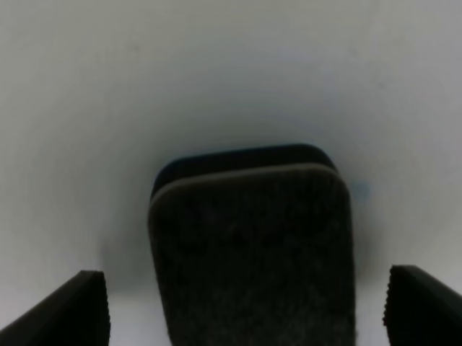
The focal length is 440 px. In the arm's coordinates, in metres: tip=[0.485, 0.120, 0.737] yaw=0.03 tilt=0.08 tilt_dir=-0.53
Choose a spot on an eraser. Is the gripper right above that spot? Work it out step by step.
Eraser: pixel (253, 251)
Where the gripper would land: (246, 283)
Gap right in the picture: about 0.002 m
Gap up in the picture: about 0.017 m
Picture right, in the arm's axes = (cos(yaw), sin(yaw)) = (cos(0.03), sin(0.03)) = (1.000, 0.030)
Picture up, in the arm's axes = (-sin(yaw), cos(yaw)) = (-0.030, 1.000)
Move = gap right * picture right + gap up * picture up = 0.002 * (1.000, 0.030) + 0.017 * (-0.030, 1.000) = (0.001, 0.017) m
Goal = tip + move = (0.485, 0.120) + (0.001, 0.017) = (0.486, 0.137) m
Distance to move = sqrt(0.001^2 + 0.017^2) = 0.017 m
Lined up (within 0.02 m)? 0.017 < 0.02, so yes
